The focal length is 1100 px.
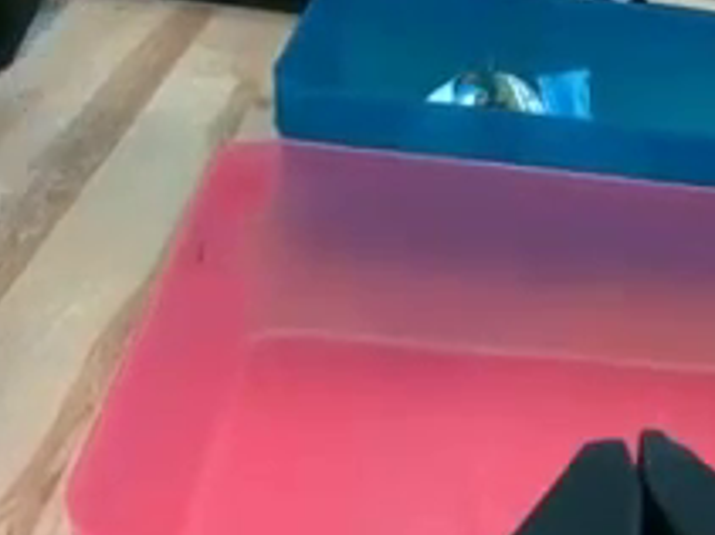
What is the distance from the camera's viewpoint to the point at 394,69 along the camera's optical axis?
55.1 cm

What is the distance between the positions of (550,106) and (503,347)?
0.180m

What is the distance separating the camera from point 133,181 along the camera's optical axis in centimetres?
47.1

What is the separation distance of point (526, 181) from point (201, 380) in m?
0.119

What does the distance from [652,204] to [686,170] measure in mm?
46

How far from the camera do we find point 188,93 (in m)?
0.557

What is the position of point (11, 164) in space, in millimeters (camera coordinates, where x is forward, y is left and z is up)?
(474, 138, 42)

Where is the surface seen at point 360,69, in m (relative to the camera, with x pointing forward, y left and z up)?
(0.551, -0.004, 0.098)

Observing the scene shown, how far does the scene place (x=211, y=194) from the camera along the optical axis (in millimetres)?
326

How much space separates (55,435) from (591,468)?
25.6 centimetres

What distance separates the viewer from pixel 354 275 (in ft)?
1.198

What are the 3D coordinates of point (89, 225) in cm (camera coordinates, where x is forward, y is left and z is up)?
(43.6, 9.9, 1.6)

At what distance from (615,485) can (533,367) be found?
0.915 ft

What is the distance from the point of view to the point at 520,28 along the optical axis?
540mm

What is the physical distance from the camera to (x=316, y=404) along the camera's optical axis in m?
0.343

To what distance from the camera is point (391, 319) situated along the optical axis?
37.2 centimetres

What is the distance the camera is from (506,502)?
30.8cm

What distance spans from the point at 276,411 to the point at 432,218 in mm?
79
